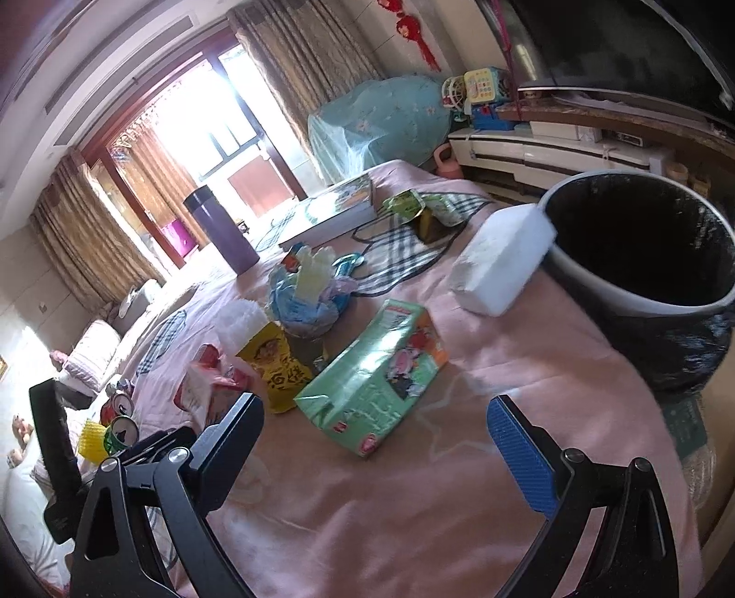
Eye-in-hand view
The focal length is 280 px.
I need the actual distance from point x=292, y=168 to point x=217, y=132, not the on-screen one. Reply in plain English. About 1.69 metres, straight-line.
Point x=506, y=468 vs point x=427, y=169, which is nearer the lens? Reply in plain English. That would be point x=506, y=468.
What depth does the camera see point x=217, y=132 at? Reply in plain English. Point x=217, y=132 sits about 2.69 metres away.
So how far away from us is point x=384, y=83 in this picture? Reply in plain English. Looks like 1.45 metres.
Find the distance between point x=312, y=470 and the camera. Reply in plain English. It's 0.16 metres away.
Farther one, point x=292, y=168 or point x=345, y=166? Reply in plain English. That would be point x=292, y=168.
need distance point x=312, y=470 to point x=345, y=166
Reply in plain English. About 1.92 metres apart.
